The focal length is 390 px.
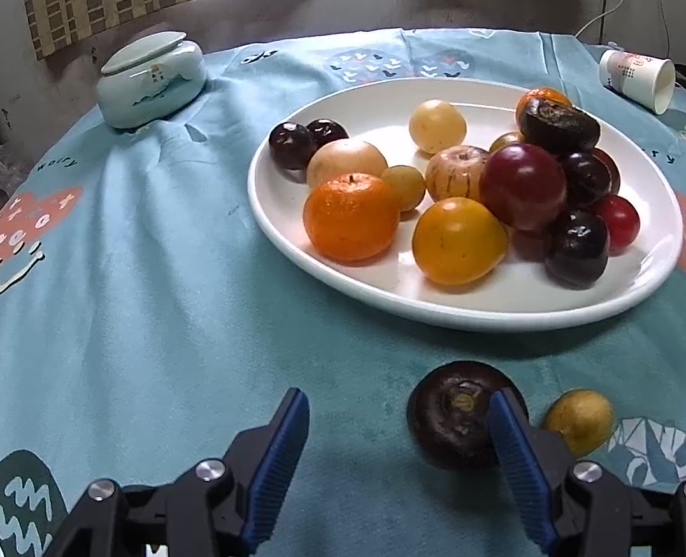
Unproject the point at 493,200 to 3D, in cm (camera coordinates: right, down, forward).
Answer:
(6.3, -3.4, 15.5)

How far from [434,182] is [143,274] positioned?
17.1 cm

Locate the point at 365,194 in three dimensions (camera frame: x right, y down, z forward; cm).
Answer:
(1.0, -3.7, 17.1)

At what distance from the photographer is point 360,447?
137mm

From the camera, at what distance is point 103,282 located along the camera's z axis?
0.210 m

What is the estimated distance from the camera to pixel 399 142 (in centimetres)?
26.9

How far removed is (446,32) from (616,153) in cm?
37.1

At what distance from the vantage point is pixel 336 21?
0.873m

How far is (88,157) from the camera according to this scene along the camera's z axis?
1.131 feet

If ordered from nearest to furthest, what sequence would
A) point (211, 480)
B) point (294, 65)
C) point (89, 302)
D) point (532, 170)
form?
point (211, 480) < point (532, 170) < point (89, 302) < point (294, 65)

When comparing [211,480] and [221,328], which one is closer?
[211,480]

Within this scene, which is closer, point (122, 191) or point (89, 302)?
point (89, 302)

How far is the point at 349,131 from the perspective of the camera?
0.274 m

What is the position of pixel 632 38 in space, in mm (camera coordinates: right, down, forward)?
(828, -747, 763)

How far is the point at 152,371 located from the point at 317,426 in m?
0.085

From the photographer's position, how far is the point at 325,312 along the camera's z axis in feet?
0.589

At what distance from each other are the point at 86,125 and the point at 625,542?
596mm

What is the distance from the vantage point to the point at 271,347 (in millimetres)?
170

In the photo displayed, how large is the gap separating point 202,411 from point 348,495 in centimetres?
7.0

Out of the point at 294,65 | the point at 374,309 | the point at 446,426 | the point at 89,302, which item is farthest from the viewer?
the point at 294,65

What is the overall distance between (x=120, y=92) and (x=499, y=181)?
15.66 inches

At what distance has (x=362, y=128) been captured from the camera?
278 millimetres

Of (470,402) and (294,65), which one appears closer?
(470,402)
